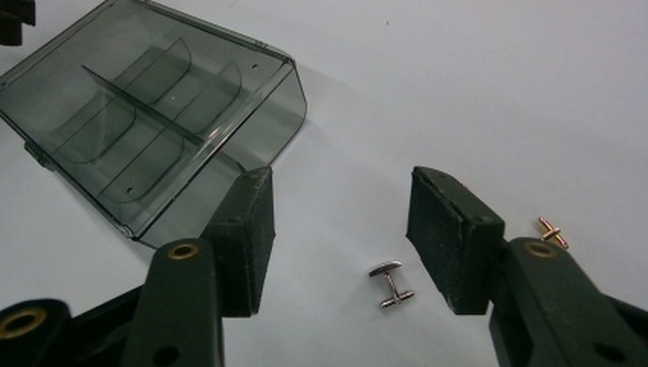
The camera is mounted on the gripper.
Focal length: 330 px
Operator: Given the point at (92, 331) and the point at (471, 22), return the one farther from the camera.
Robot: point at (471, 22)
